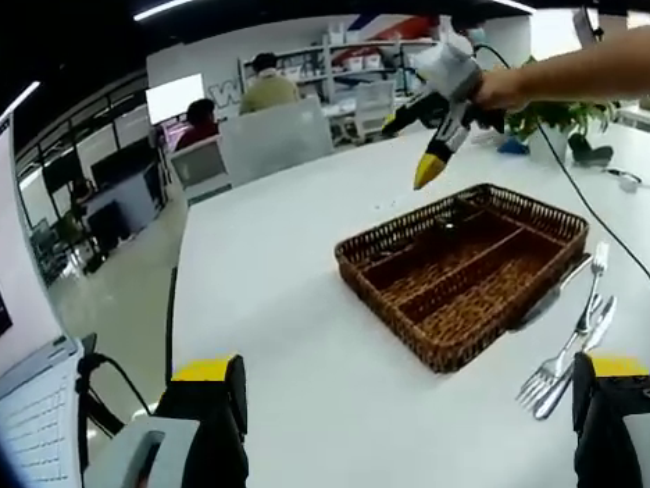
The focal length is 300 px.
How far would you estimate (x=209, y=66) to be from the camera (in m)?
3.945

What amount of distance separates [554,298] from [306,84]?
5.022 m

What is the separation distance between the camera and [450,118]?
12.33 inches

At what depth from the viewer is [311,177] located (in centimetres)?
96.2

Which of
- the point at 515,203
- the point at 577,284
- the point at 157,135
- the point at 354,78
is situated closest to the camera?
the point at 577,284

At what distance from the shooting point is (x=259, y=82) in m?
2.023

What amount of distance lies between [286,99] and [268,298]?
2112 millimetres

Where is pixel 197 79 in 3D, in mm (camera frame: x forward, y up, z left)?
(2441, 1582, 1394)

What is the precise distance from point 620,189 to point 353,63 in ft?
15.685

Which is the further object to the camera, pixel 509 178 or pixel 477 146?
pixel 477 146

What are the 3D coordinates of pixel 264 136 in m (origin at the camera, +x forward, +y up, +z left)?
(1.125, 0.424, 0.262)

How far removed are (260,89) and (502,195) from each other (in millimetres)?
2076

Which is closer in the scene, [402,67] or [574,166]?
[574,166]

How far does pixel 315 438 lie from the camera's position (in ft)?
0.813

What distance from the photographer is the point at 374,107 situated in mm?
2731

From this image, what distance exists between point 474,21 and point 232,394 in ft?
21.589

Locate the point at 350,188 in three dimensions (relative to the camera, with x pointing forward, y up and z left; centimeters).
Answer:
(78.6, 15.0, -6.8)

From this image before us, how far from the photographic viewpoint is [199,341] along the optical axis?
0.407m

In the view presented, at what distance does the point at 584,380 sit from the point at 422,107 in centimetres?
38.8

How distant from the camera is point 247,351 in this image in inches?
14.45

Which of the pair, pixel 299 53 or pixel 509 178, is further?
pixel 299 53

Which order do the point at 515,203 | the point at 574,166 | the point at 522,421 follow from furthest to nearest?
the point at 574,166
the point at 515,203
the point at 522,421

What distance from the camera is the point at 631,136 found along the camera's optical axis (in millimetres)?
816
